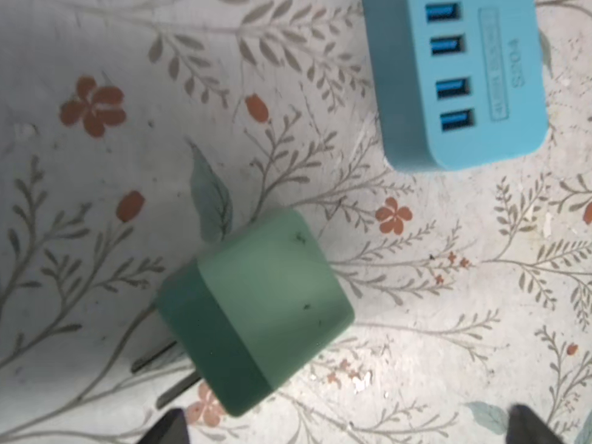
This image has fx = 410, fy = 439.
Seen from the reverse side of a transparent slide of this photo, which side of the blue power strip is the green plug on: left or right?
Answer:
Right
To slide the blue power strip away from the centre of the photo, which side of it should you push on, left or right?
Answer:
Left
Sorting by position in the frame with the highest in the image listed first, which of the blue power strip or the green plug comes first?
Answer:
The blue power strip
